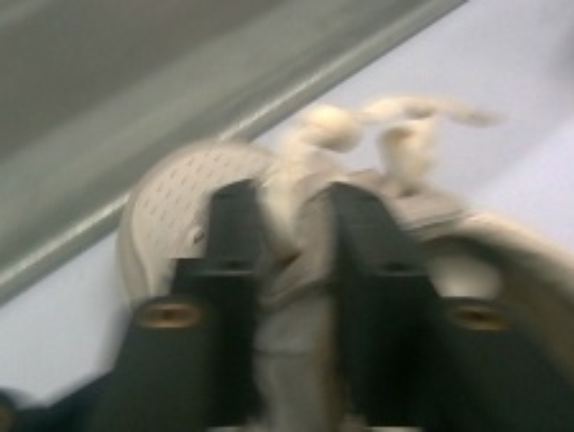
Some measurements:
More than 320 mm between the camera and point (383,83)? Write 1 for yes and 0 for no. 0
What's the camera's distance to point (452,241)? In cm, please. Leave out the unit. 9.5
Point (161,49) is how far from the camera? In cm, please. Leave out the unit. 28.7
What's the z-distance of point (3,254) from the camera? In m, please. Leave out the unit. 0.201
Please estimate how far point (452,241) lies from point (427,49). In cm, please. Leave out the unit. 18.7
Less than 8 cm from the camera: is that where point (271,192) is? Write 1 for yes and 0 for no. 0
